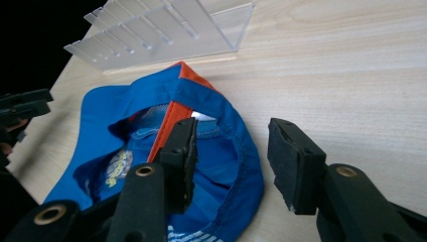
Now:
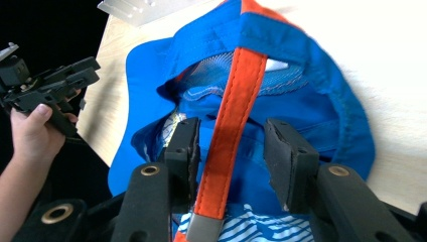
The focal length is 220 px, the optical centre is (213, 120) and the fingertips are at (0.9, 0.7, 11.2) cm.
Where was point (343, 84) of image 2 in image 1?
[245, 133]
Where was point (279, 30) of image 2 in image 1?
[203, 93]
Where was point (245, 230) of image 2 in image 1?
out of view
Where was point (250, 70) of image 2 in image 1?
[179, 117]
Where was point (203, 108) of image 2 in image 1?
[147, 146]
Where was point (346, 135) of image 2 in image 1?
[242, 169]
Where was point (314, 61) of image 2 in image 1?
[226, 116]
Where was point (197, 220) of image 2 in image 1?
out of view
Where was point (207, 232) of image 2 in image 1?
out of view
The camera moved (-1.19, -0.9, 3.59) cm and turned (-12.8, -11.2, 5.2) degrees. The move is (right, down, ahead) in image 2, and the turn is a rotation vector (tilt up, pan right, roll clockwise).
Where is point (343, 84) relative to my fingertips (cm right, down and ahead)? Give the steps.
Same point in image 1: (245, 133)
Lens distortion: small
With the camera's turn undone = (245, 133) rotated by (12.8, 11.2, -5.2) degrees = (291, 78)
Disparity in x = 291 - 343 = -52 px
Pixels from centre = 291 - 213 = 78 px
Depth = (focal length * move right - pixels from centre * move ahead) / disparity = (220 * (-1.19) - 78 * 3.59) / (-52) = (-261.8 - 280.02) / (-52) = -541.82 / (-52) = 10.4 cm
Right of the camera = (x - centre x) * depth / focal length = (343 - 213) * 10.4 / 220 = 6.1 cm
Down from the camera = (y - centre y) * depth / focal length = (84 - 120) * 10.4 / 220 = -1.7 cm
Offset = (right, down, depth) - fingertips = (6.1, -1.7, 10.4) - (0.9, 0.7, 11.2) = (5.2, -2.4, -0.8) cm
If I closed now, would that point be between the fingertips? no
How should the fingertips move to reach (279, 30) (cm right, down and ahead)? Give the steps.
Same point in image 1: (203, 93)
Lens distortion: small
With the camera's turn undone = (203, 93) rotated by (12.8, 11.2, -5.2) degrees = (242, 39)
Disparity in x = 242 - 279 = -37 px
Pixels from centre = 242 - 213 = 29 px
Depth = (focal length * move right - pixels from centre * move ahead) / disparity = (220 * (-1.19) - 29 * 3.59) / (-37) = (-261.8 - 104.11) / (-37) = -365.91 / (-37) = 9.9 cm
Right of the camera = (x - centre x) * depth / focal length = (279 - 213) * 9.9 / 220 = 3.0 cm
Down from the camera = (y - centre y) * depth / focal length = (30 - 120) * 9.9 / 220 = -4.0 cm
Offset = (right, down, depth) - fingertips = (3.0, -4.0, 9.9) - (0.9, 0.7, 11.2) = (2.1, -4.7, -1.3) cm
If I closed now, would that point be between the fingertips? no
